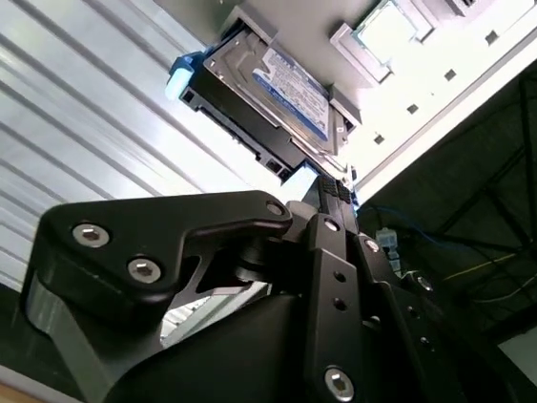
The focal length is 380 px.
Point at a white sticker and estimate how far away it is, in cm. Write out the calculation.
Position in the image: (287, 81)
Edges: (262, 59), (328, 118)
Apparent span = sqrt((328 - 262)**2 + (118 - 59)**2) = 89 px
True span ~ 5.8 cm
Distance from the camera = focal length * true span / apparent span = 380 * 5.8 / 89 = 24.8 cm
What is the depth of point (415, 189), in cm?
128.8
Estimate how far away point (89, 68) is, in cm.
32.7
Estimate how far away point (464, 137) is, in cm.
117.7
